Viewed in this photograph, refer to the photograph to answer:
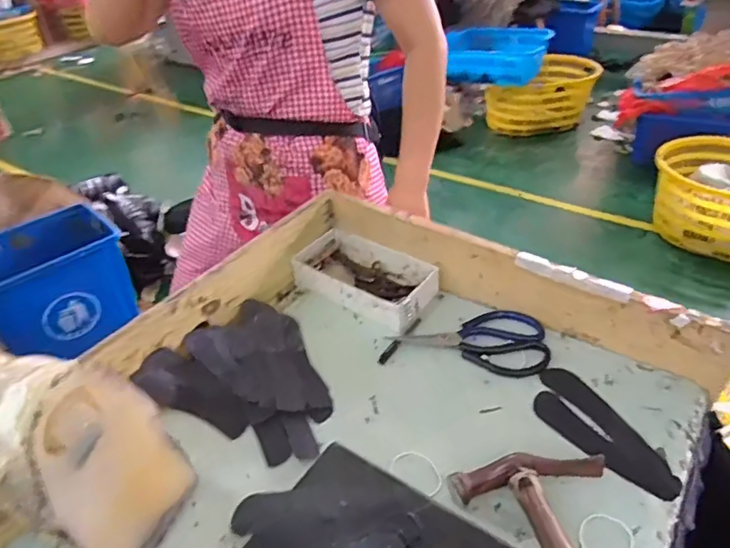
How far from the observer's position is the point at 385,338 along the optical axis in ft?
2.210

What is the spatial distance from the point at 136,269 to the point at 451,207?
1.377 meters

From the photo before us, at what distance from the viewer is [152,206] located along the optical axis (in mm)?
2211

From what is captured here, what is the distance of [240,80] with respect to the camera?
787 millimetres

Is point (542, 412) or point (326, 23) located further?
point (326, 23)

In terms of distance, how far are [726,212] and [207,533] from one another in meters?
2.012

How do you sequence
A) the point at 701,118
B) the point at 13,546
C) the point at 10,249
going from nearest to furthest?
the point at 13,546 → the point at 10,249 → the point at 701,118

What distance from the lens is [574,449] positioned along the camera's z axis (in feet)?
1.742

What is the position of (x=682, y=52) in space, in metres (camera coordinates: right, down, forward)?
(1.347, -0.939, 2.273)

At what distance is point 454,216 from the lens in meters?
2.469

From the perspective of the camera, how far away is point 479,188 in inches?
95.16

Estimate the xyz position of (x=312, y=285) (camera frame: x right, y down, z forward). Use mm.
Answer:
(-73, 16, 741)

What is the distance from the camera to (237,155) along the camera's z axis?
873mm

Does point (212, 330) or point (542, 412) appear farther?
point (212, 330)

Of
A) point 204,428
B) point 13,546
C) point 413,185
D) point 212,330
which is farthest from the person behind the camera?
point 413,185

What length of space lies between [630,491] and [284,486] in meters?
0.323

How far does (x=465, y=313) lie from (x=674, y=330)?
241 mm

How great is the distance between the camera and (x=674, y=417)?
55.4cm

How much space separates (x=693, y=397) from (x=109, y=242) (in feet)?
4.465

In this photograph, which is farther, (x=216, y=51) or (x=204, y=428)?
(x=216, y=51)

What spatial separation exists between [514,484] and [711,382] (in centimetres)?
26.9

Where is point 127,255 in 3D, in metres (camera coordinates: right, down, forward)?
(-0.853, -0.068, 1.927)

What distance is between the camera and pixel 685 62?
89.56 inches
